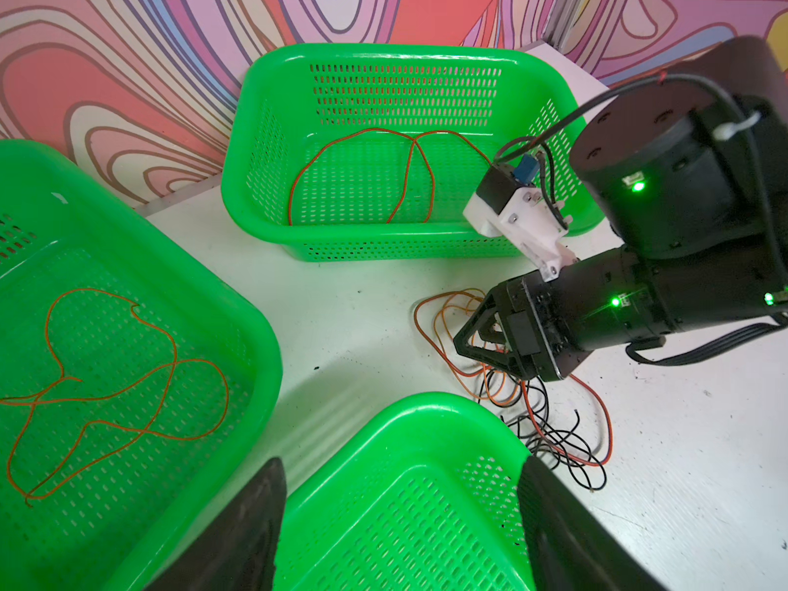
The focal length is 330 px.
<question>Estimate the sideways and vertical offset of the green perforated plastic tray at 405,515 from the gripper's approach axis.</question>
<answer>0.4 cm to the right and 19.2 cm down.</answer>
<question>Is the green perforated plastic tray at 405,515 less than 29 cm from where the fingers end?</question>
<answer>Yes.</answer>
